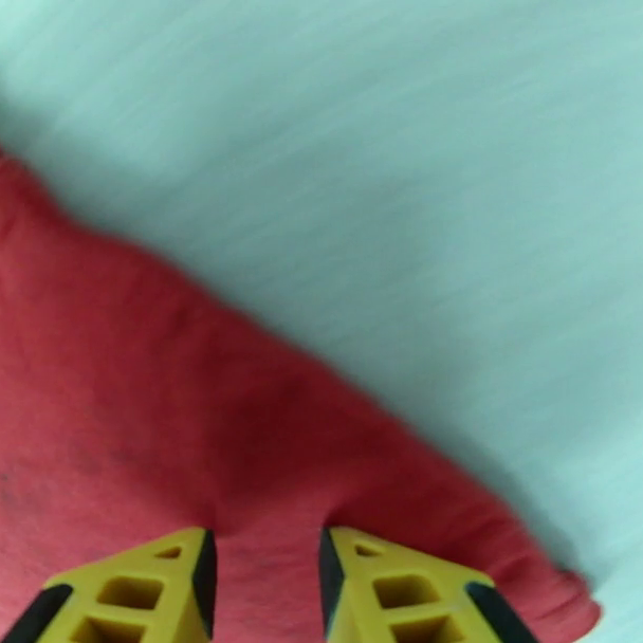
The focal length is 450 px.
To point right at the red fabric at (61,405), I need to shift 50 mm left and 29 mm up.
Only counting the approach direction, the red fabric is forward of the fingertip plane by 13 mm.
